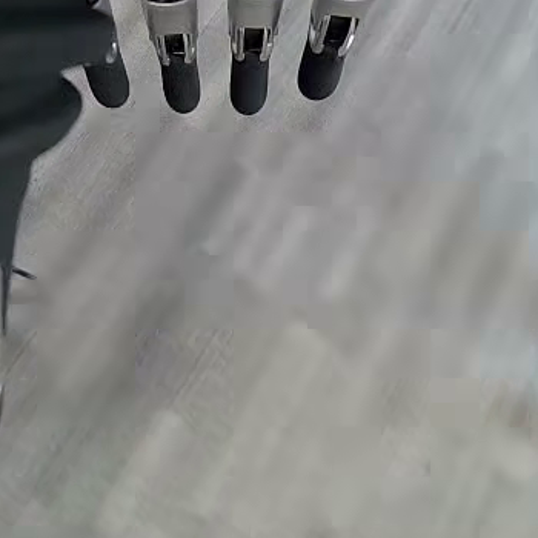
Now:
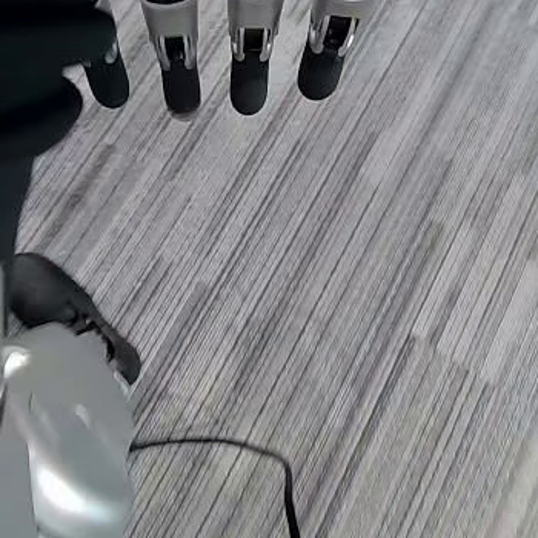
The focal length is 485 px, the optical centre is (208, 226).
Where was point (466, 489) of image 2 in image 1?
[210, 361]
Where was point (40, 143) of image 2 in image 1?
on the gripper
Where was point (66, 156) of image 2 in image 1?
out of view
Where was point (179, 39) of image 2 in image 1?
on the gripper
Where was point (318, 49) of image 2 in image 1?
on the gripper
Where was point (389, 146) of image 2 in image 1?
hidden
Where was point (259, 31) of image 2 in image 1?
on the gripper
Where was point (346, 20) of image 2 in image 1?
on the gripper
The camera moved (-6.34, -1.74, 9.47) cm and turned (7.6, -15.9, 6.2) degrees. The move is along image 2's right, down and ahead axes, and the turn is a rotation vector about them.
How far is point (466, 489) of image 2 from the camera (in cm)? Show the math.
In image 1: (210, 361)
Lens distortion: small
Corrected for the turn = (210, 361) rotated by (-7.6, 15.9, -6.2) degrees = (372, 433)
Shift in x = 372 - 466 = -94 px
Pixels from centre = 372 - 208 = 164 px
Depth = (focal length * move right - pixels from centre * move ahead) / shift = (485 * (-6.34) - 164 * 9.47) / (-94) = (-3074.9 - 1553.08) / (-94) = -4627.98 / (-94) = 49.2 cm
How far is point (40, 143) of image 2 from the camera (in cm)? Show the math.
In image 1: it moves with the camera, so can't triangulate
Estimated depth ~ 6.6 cm
